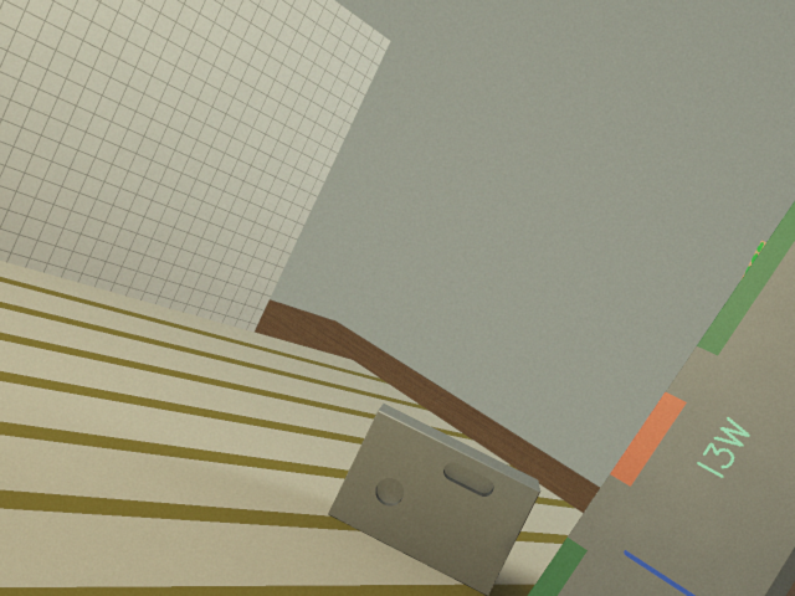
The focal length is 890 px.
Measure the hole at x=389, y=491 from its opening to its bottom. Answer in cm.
0.4
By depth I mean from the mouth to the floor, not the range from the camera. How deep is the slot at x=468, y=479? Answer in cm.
0.6
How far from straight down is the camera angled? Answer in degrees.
86
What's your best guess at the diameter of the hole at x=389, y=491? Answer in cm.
1.3
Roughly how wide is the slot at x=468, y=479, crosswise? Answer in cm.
0.9
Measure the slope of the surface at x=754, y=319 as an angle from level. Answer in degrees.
70
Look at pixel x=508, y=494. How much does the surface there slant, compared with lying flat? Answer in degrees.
90
